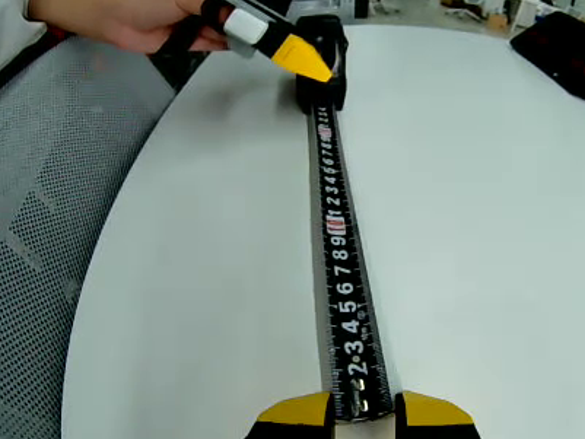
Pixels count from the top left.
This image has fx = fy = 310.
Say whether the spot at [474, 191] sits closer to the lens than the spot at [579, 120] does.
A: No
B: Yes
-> B
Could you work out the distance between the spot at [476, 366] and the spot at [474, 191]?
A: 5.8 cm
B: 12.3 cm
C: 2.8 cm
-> B
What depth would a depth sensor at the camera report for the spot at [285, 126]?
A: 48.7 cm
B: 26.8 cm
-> B
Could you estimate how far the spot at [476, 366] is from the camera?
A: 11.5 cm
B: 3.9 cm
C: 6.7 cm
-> A
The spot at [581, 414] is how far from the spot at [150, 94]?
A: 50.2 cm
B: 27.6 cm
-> A
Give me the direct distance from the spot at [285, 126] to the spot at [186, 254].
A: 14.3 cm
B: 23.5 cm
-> A
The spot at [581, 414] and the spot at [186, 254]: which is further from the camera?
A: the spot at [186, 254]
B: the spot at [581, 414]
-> A
